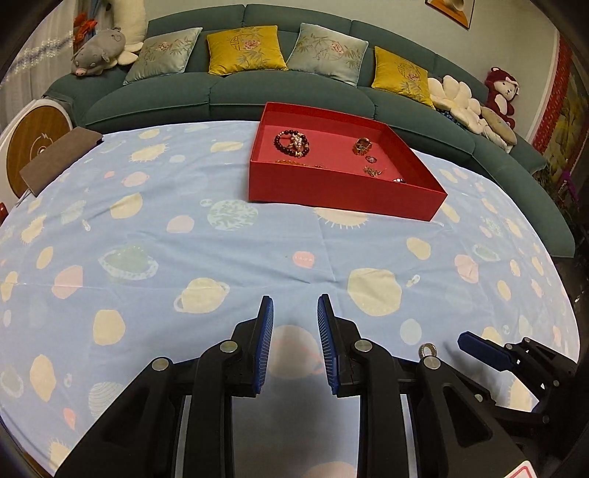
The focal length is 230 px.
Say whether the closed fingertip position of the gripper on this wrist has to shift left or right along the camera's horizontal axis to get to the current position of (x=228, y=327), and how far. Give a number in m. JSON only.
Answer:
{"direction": "left", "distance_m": 0.048}

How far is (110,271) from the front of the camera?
0.158 m

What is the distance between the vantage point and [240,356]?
0.250ft

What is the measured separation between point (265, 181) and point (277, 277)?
0.320 ft

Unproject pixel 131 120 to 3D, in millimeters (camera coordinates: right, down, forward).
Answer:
(-723, -558, 693)

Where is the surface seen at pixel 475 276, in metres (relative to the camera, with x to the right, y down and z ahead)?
(0.227, 0.037, 0.221)

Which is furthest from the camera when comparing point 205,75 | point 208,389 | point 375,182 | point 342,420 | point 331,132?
point 205,75

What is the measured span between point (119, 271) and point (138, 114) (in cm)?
94.6

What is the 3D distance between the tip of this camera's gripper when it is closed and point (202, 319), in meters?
0.074

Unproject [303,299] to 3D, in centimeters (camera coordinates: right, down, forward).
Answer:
(0.6, 4.1, 17.7)

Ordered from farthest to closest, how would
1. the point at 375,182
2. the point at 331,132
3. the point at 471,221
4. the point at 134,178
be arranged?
the point at 331,132 > the point at 471,221 > the point at 134,178 > the point at 375,182

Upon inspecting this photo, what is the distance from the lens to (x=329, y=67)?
950 mm

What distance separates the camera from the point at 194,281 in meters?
0.170

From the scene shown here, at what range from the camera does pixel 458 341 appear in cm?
14.6

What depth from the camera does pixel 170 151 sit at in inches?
11.68

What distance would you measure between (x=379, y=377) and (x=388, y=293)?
0.141 metres

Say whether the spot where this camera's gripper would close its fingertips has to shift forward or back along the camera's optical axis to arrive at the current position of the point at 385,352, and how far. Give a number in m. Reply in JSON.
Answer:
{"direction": "back", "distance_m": 0.058}

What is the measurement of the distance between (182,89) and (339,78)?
0.813m

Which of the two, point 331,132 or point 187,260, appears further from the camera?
point 331,132

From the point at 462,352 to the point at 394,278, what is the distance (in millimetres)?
104

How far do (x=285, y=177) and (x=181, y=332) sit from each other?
6.56 inches

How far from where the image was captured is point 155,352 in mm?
127

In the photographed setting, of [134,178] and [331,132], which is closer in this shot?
[134,178]

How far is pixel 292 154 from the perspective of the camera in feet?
1.044

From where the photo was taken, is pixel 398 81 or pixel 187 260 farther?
pixel 398 81

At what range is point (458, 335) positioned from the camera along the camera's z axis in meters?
0.168

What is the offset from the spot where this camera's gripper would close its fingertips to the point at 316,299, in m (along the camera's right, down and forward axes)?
(0.016, 0.006, 0.048)
